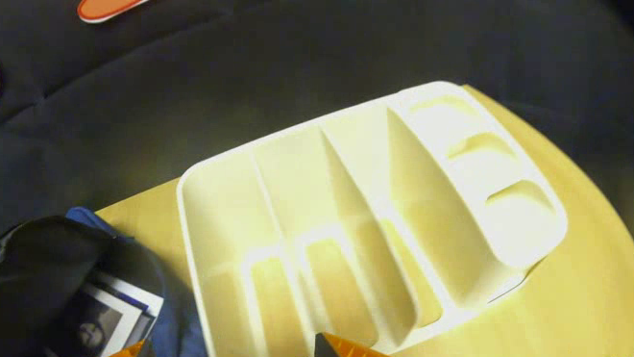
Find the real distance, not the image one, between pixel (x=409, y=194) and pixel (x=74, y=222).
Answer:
Estimated: 40.6 centimeters.
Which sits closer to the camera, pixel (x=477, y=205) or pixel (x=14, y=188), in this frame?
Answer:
Pixel (x=477, y=205) sits closer.
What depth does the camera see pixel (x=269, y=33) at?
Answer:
Estimated at 42.9 centimeters.
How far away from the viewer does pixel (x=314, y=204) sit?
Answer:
Close to 40.6 centimeters.
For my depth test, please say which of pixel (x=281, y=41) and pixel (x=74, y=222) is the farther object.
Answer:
Pixel (x=281, y=41) is the more distant one.
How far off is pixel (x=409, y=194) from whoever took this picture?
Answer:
Close to 40.2 centimeters.
